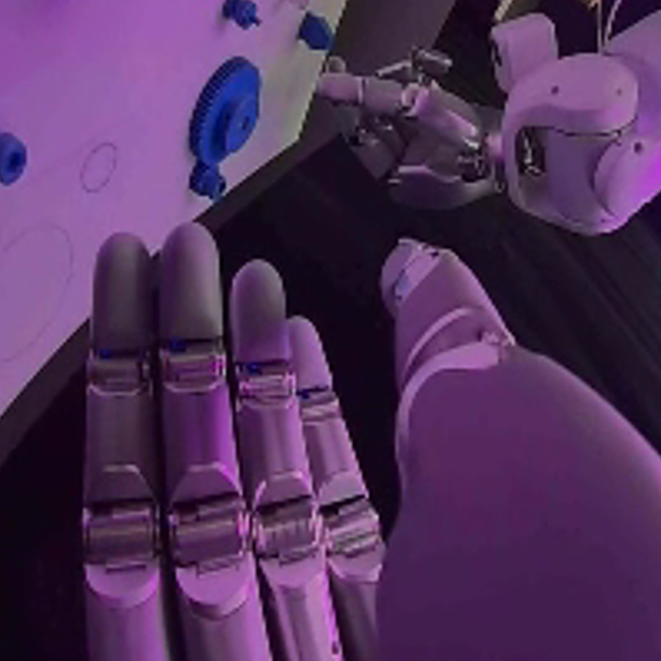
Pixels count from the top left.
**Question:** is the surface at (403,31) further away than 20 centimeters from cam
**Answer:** Yes.

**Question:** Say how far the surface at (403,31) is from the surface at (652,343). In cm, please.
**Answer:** Just about 154.8 centimeters.

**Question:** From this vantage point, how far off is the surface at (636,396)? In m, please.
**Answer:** It's 1.225 meters away.

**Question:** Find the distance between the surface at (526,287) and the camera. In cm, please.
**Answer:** Approximately 124.2 centimeters.

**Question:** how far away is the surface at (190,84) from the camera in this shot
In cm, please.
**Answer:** Depth: 25.2 centimeters.

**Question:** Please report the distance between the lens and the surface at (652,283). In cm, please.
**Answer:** It's roughly 181.4 centimeters from the lens.

